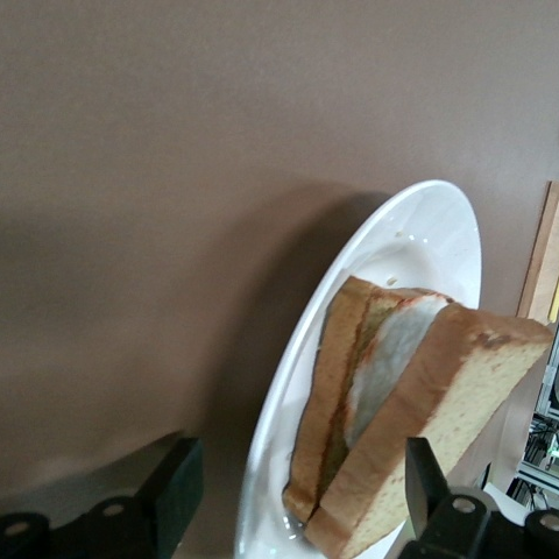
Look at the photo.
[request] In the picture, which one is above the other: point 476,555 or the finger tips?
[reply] the finger tips
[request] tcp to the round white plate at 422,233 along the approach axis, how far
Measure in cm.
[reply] 6.7 cm
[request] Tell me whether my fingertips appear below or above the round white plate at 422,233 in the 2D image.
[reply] below
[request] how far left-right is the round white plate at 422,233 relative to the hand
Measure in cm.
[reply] right 5.5 cm
